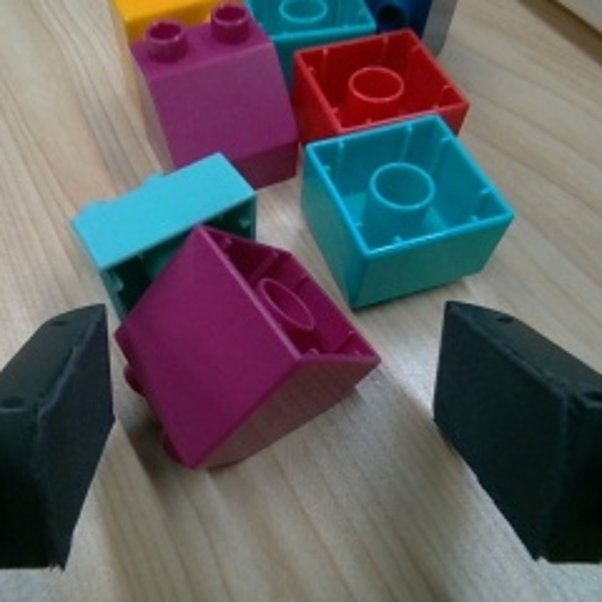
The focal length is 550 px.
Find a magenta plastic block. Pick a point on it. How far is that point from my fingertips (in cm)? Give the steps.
Where the fingertips would meet: at (270, 332), depth: about 11.2 cm
Magenta plastic block: at (249, 354), depth: about 8.7 cm
Forward = object depth - fingertip depth = 8.7 - 11.2 = -2.5 cm
Right of the fingertips: about -0.5 cm
Down from the fingertips: about 0.2 cm
Total distance = sqrt(forward^2 + right^2 + down^2) = sqrt((-2.5)^2 + (-0.5)^2 + 0.2^2) = 2.6 cm
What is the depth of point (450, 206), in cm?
11.8
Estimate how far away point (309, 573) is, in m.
0.095
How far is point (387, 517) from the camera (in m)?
0.099
